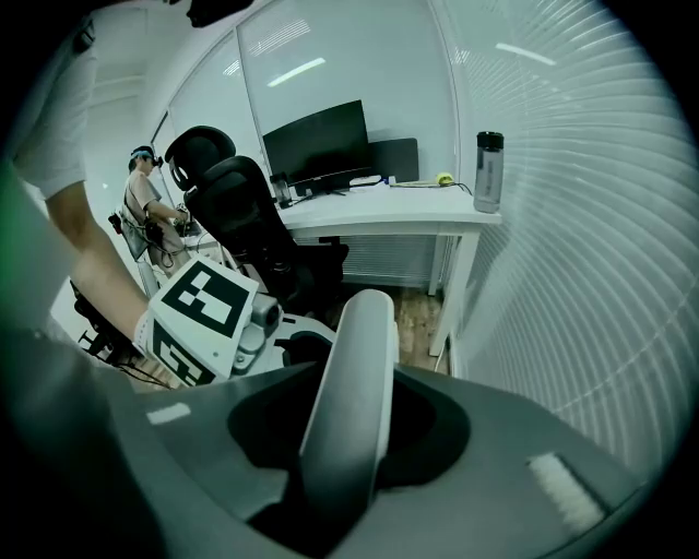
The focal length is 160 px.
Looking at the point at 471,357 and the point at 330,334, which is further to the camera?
the point at 471,357

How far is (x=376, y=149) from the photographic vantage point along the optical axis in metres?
0.757

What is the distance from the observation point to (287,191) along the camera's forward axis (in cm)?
82.9

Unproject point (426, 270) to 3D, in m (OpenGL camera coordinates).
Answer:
(0.584, 0.073, -1.179)

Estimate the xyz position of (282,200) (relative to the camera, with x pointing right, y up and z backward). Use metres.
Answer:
(-0.374, 0.446, -0.837)

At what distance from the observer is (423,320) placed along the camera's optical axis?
3.386 feet

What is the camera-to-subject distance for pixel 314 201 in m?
0.841

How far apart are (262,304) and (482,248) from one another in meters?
0.786

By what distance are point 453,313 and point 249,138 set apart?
171.2cm

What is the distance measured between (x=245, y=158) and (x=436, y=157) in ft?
3.026

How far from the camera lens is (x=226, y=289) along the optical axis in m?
0.109

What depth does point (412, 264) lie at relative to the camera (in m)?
1.197

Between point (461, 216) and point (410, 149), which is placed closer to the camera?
point (461, 216)

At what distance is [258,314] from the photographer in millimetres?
121

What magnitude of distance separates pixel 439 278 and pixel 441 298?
158 millimetres

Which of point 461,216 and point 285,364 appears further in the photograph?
point 461,216

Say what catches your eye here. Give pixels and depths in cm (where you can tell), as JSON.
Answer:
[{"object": "black office chair", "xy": [246, 207], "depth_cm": 47.7}, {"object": "thick bent grip", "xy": [355, 371]}, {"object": "bottle", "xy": [488, 171], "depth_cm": 29.3}, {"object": "white desk", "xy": [382, 213], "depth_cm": 43.7}, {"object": "monitor", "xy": [317, 142], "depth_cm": 72.8}, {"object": "blinds", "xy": [590, 218]}]

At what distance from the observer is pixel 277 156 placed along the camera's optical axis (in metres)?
0.816
